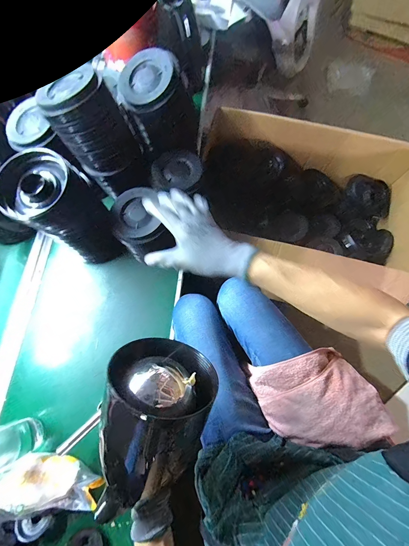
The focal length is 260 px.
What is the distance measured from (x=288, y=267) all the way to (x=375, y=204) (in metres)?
0.77

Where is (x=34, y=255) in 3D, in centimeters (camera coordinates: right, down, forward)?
(-42.5, -4.4, 63.8)

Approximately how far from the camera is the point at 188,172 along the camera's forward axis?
21.60 inches

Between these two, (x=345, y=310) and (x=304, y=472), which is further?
(x=304, y=472)

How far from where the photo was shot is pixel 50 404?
525 mm

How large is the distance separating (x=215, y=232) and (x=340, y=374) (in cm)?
35.4

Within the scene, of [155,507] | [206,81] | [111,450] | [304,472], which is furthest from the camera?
[206,81]

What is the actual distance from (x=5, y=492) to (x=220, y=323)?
0.48 m

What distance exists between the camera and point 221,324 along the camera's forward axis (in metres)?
0.54

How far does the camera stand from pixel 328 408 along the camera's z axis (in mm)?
436

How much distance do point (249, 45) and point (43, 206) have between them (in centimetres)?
124.6

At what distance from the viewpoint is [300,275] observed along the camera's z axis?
0.35 meters

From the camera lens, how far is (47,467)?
0.47m

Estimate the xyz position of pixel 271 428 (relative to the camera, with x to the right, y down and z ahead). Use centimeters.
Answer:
(13.2, 30.7, 50.5)

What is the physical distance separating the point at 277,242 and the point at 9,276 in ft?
2.33

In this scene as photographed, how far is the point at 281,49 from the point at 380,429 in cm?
144.1

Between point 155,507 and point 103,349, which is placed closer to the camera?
point 155,507

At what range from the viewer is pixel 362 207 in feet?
2.95

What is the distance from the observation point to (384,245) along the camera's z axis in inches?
33.42

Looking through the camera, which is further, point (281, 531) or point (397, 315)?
point (281, 531)

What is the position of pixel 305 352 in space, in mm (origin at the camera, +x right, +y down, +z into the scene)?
(193, 153, 491)

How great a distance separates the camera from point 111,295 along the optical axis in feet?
1.97

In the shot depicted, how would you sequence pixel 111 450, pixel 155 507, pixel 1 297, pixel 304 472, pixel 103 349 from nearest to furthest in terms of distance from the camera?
1. pixel 111 450
2. pixel 155 507
3. pixel 304 472
4. pixel 103 349
5. pixel 1 297
